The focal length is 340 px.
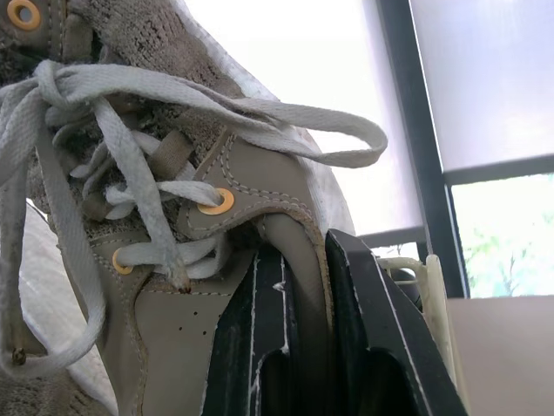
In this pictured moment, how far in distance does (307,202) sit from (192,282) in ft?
0.133

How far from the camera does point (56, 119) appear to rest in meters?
0.089

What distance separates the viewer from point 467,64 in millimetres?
503

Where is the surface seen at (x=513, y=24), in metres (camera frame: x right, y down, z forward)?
(0.321, -0.249, 0.462)

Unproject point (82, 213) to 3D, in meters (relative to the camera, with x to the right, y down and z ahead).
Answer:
(-0.062, 0.002, 0.108)

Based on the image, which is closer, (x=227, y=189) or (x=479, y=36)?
(x=227, y=189)

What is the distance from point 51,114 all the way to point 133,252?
4.3 centimetres

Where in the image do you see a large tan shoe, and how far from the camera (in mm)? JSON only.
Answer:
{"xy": [172, 174], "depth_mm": 94}

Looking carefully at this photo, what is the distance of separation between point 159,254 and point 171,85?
4.6 cm

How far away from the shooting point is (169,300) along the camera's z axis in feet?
0.330

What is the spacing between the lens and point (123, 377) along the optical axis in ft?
0.364

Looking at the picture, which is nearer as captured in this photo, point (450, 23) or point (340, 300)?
point (340, 300)

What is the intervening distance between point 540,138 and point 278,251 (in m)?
0.575

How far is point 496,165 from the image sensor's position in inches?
21.11

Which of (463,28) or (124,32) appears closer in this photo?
(124,32)

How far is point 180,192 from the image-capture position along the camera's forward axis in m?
0.090

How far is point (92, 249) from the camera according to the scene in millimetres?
107

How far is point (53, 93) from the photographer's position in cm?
8.3
